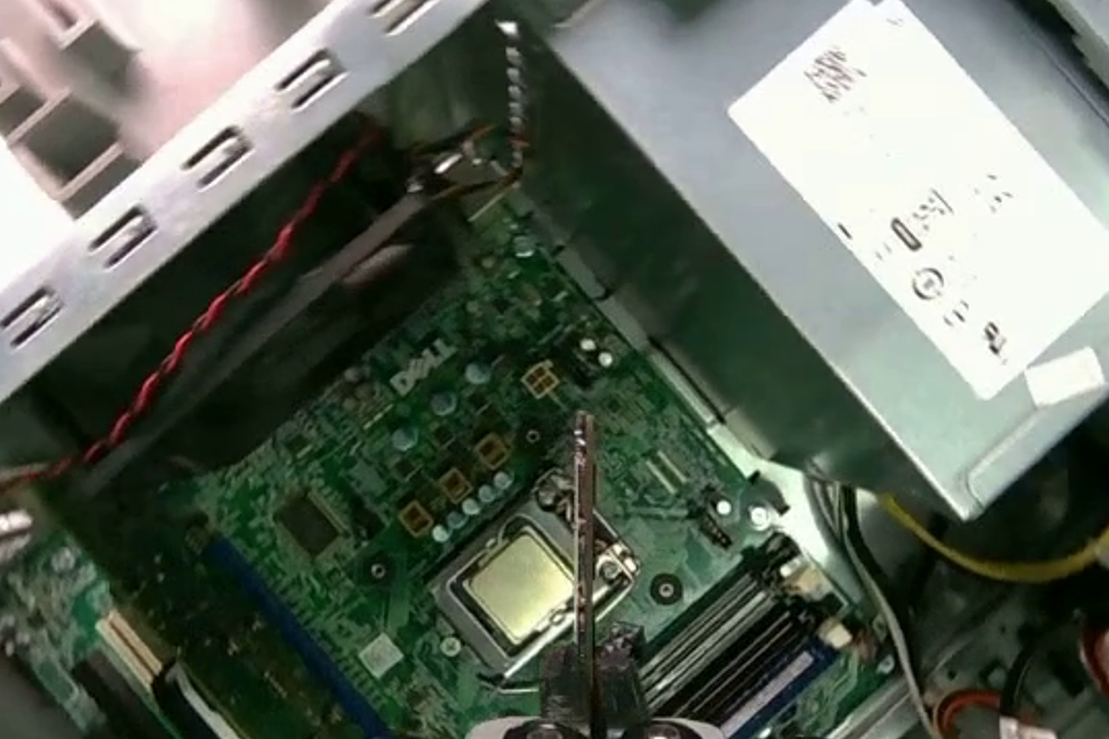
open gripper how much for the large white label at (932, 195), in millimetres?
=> Roughly 43 millimetres
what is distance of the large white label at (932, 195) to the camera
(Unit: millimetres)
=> Roughly 165 millimetres
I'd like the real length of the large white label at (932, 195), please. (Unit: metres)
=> Roughly 0.078 metres
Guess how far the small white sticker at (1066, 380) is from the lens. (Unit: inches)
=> Roughly 6.5 inches
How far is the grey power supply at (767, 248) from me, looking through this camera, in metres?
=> Roughly 0.164 metres
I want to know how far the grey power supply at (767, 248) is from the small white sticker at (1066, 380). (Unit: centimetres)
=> Roughly 6.6 centimetres
